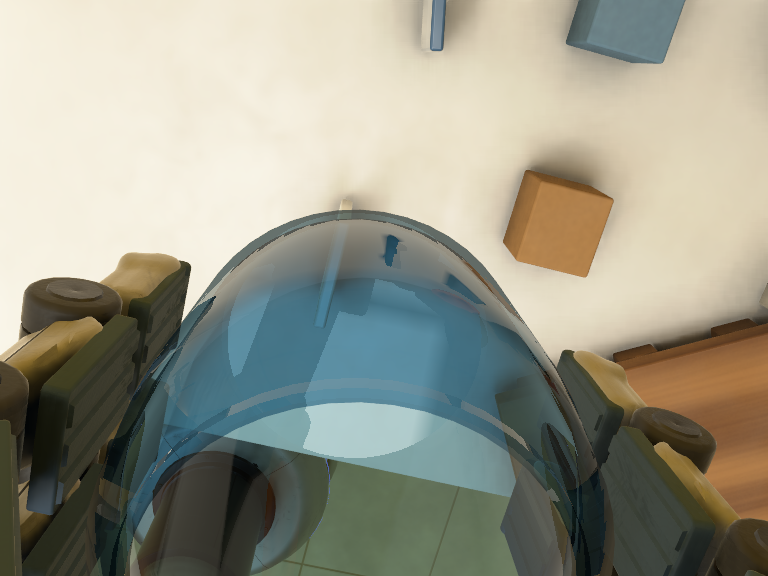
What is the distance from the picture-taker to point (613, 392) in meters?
0.137

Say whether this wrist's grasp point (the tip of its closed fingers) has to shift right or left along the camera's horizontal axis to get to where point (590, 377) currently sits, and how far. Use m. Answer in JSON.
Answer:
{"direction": "right", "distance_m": 0.047}

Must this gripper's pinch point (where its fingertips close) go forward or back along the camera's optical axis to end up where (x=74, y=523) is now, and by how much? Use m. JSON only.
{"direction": "back", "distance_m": 0.037}

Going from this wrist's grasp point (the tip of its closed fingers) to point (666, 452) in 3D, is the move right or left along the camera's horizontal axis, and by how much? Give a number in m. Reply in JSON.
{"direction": "right", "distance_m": 0.052}

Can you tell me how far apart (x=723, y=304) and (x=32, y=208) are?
505 millimetres

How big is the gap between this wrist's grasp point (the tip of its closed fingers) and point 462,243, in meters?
0.383

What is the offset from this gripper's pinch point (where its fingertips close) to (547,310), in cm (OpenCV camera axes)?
(12.7, -1.4, 39.0)

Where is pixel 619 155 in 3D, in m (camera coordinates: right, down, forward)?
(0.164, -0.092, 0.502)

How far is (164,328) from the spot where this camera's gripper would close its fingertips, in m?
0.044

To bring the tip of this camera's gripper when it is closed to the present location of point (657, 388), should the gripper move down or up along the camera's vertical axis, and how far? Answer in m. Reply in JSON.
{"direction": "down", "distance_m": 0.043}

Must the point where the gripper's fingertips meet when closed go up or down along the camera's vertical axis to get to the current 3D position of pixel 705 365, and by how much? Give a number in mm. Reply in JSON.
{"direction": "down", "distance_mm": 25}

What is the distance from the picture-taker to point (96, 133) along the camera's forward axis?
0.488 metres

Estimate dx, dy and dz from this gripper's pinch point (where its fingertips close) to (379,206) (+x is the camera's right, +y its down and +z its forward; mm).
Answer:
(2, -88, 363)

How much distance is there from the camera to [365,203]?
0.508 m

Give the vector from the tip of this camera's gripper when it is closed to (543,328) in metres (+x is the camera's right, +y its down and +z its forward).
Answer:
(0.125, 0.000, 0.394)

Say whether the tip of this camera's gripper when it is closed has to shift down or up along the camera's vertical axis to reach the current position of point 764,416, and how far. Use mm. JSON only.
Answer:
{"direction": "down", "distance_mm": 65}

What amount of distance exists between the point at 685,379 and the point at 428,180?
0.235m

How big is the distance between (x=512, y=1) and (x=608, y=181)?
14.0cm

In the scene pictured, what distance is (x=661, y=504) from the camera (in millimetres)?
107

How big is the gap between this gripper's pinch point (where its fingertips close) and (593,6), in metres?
0.374
